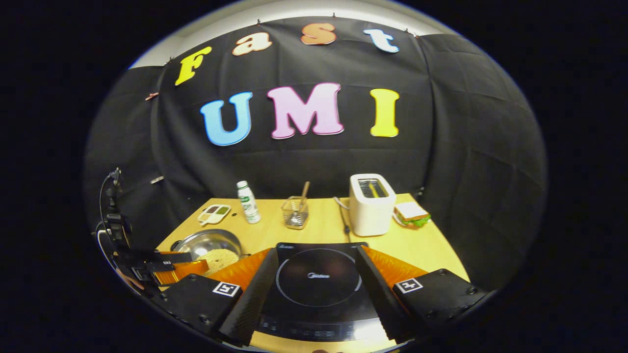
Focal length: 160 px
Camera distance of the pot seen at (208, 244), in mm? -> about 431 mm
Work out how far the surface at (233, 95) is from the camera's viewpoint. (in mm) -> about 661 mm
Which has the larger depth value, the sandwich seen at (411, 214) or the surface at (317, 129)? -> the surface at (317, 129)
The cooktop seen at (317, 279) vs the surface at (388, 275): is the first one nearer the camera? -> no
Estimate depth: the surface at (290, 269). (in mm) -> about 343 mm
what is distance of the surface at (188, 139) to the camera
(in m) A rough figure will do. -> about 0.70 m
